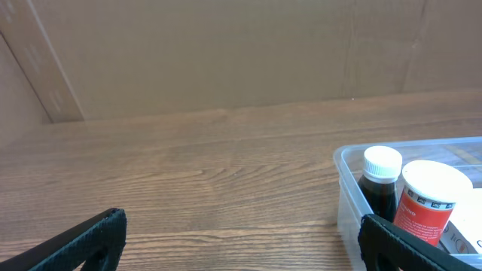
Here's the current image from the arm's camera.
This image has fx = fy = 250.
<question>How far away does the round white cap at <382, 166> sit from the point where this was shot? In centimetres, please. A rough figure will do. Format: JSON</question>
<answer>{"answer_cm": 20}</answer>
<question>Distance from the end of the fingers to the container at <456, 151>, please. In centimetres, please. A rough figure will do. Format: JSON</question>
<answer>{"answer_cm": 27}</answer>
